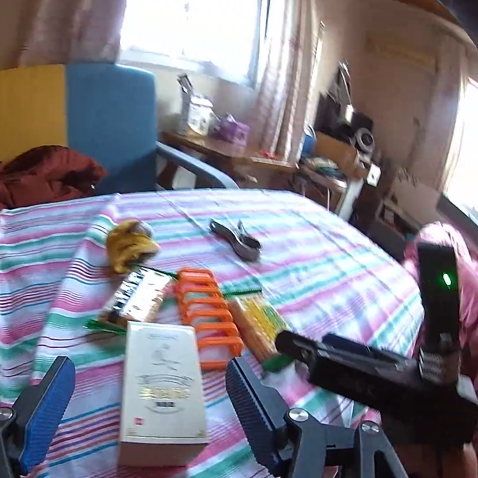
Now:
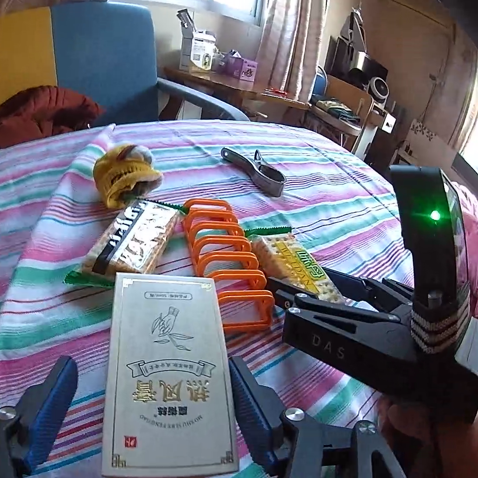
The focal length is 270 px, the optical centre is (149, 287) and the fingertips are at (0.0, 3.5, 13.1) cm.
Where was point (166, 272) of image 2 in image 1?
[162, 323]
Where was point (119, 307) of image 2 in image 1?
[130, 344]
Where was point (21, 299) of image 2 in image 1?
[53, 337]
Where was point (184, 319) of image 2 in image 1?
[174, 352]
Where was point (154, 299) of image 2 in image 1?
[154, 338]
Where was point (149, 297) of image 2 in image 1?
[150, 337]
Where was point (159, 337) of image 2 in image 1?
[158, 362]
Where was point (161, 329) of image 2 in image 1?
[158, 358]
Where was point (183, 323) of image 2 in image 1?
[173, 354]
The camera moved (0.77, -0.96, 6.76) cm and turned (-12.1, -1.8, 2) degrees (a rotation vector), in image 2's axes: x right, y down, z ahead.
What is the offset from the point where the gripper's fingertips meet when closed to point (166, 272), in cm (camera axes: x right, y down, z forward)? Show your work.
In image 1: (162, 323)
Lens distortion: small
Corrected for the turn = (162, 323) rotated by (12.1, 1.8, -2) degrees = (171, 265)
Shift in y = 265 - 272 = -7 px, too small to triangulate
Depth: about 20.4 cm
Right of the camera = (x - centre x) * depth / focal length = (166 - 149) * 20.4 / 270 = 1.3 cm
Down from the camera = (y - centre y) * depth / focal length = (272 - 287) * 20.4 / 270 = -1.1 cm
Offset = (right, down, depth) - fingertips = (1.3, -1.1, 20.4) - (0.0, 3.5, 13.1) = (1.3, -4.6, 7.3) cm
Between the fingers? no
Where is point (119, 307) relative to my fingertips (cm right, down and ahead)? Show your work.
In image 1: (130, 344)
Lens distortion: small
Corrected for the turn = (130, 344) rotated by (12.1, 1.8, -2) degrees = (140, 287)
Shift in x = 140 - 119 = 21 px
Pixels from centre = 140 - 149 = -9 px
Depth = (focal length * move right - pixels from centre * move ahead) / shift = (270 * 0.77 - (-9) * 6.76) / 21 = (207.9 - (-60.84)) / 21 = 268.74 / 21 = 12.8 cm
Right of the camera = (x - centre x) * depth / focal length = (119 - 149) * 12.8 / 270 = -1.4 cm
Down from the camera = (y - centre y) * depth / focal length = (307 - 287) * 12.8 / 270 = 0.9 cm
Offset = (right, down, depth) - fingertips = (-1.4, 0.9, 12.8) - (0.0, 3.5, 13.1) = (-1.4, -2.6, -0.3) cm
Between the fingers? no
